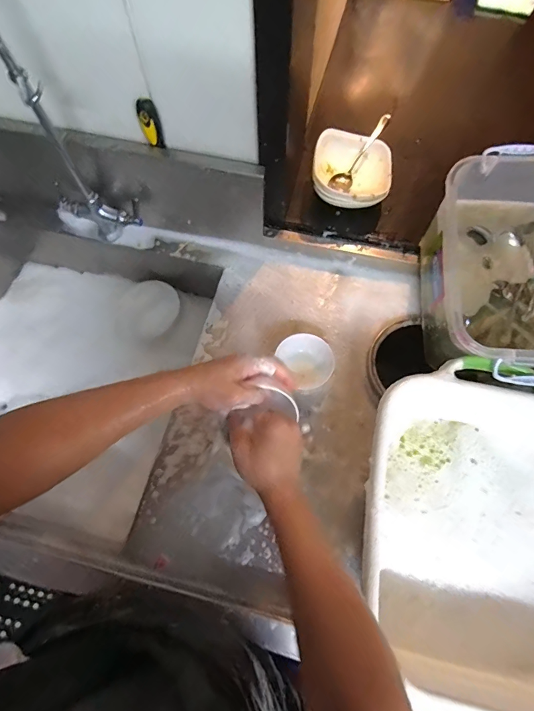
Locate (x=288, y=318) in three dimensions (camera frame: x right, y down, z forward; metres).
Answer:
(0.044, -0.076, 0.782)

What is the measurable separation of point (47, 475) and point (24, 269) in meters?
0.802

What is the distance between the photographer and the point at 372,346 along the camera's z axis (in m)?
0.732

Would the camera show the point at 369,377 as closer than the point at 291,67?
No

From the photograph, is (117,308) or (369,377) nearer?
(369,377)

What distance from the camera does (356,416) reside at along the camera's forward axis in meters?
0.693

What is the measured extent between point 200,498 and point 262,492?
21.7cm

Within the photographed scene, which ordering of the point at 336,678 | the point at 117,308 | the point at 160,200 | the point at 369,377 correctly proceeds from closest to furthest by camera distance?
the point at 336,678
the point at 369,377
the point at 160,200
the point at 117,308

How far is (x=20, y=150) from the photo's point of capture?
2.680 feet

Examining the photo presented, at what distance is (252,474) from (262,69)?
1.783 ft

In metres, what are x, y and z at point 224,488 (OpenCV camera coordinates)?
(-0.069, 0.219, 0.634)

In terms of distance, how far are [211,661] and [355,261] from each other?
700 millimetres

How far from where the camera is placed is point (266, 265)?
2.675 ft

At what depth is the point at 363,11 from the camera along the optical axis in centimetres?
117.8

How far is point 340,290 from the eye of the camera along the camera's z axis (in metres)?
0.793

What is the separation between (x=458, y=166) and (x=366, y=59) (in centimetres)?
98.0

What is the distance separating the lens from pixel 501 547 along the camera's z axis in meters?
0.557

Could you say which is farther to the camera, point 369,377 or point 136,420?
point 369,377

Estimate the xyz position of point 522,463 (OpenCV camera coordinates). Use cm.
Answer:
(39.3, 16.7, 59.1)

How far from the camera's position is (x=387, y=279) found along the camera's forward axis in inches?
31.41

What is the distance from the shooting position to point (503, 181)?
634 mm

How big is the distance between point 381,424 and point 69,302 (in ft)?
2.738

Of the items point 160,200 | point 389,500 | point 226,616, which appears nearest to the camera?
point 226,616
